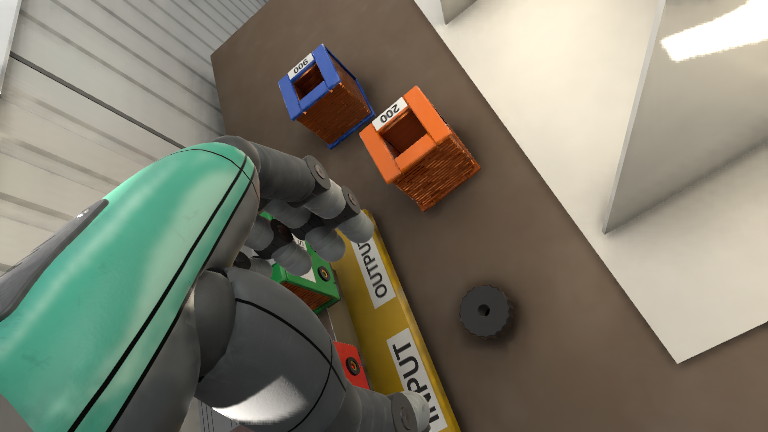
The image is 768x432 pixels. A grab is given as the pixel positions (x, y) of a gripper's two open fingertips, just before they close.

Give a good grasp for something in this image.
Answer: [[472, 351], [508, 276]]

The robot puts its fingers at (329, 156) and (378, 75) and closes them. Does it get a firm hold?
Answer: No

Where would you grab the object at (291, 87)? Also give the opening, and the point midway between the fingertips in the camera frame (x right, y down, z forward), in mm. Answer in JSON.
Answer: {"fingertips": [[297, 123], [358, 71]], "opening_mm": 80, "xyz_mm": [-55, -114, 446]}

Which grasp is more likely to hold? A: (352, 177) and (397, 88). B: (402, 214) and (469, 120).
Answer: B

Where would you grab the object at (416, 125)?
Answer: [[381, 182], [461, 117]]

